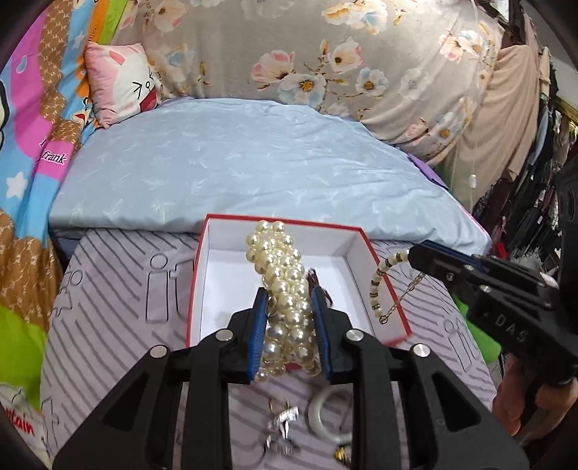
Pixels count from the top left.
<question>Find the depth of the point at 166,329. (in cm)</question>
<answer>About 20.8 centimetres.</answer>
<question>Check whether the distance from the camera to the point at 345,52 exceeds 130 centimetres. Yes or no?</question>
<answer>No.</answer>
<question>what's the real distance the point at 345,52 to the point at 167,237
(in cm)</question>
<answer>I'd say 102.1 centimetres.</answer>
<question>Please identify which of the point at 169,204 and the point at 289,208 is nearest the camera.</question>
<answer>That would be the point at 169,204.</answer>
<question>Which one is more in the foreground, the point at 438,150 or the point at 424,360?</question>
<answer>Going with the point at 424,360.</answer>
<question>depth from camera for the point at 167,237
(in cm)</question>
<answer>30.6 centimetres from the camera.</answer>
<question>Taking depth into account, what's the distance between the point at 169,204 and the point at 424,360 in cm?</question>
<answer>The distance is about 36.0 centimetres.</answer>
